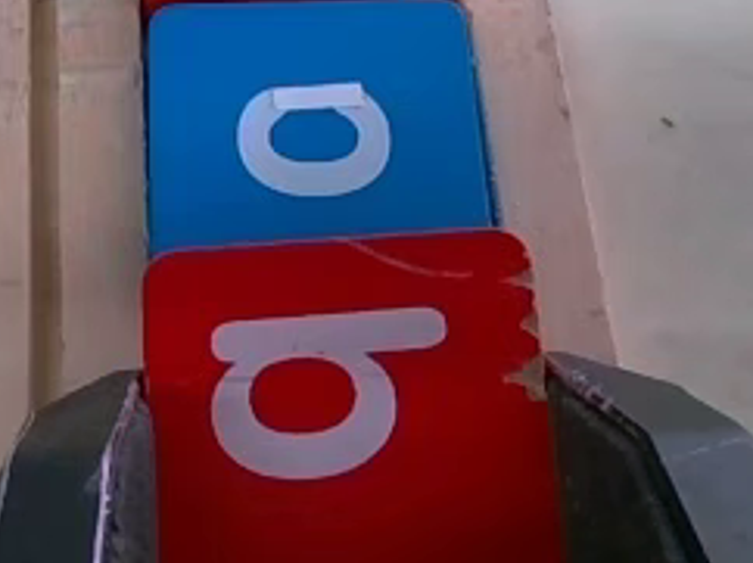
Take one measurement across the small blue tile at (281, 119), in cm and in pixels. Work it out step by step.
Real span ≈ 3.1 cm
Endpoints: (147, 131), (479, 103)
Apparent span = √((479 − 147)² + (131 − 103)²) = 333 px
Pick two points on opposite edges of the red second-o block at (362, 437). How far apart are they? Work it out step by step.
Real span ≈ 3.0 cm
Endpoints: (159, 452), (550, 425)
Apparent span = √((550 − 159)² + (452 − 425)²) = 392 px
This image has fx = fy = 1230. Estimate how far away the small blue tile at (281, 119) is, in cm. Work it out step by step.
Depth = focal length × real span / apparent span = 1230 × 3.1 / 333 = 11.5 cm
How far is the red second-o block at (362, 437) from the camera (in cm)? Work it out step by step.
Depth = focal length × real span / apparent span = 1230 × 3.0 / 392 = 9.4 cm
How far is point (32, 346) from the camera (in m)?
0.11
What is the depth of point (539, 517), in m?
0.09
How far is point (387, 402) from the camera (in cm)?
9.5
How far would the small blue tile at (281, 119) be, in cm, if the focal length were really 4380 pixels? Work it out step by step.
Depth = focal length × real span / apparent span = 4380 × 3.1 / 333 = 40.8 cm
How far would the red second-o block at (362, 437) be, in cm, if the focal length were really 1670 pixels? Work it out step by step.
Depth = focal length × real span / apparent span = 1670 × 3.0 / 392 = 12.8 cm
